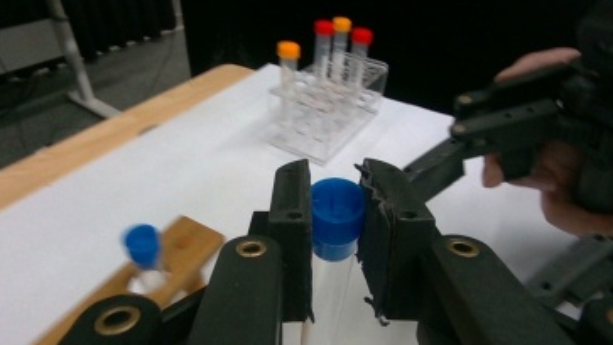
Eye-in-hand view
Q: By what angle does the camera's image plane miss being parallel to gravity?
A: roughly 38°
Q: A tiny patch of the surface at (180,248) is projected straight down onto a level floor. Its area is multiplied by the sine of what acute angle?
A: roughly 89°
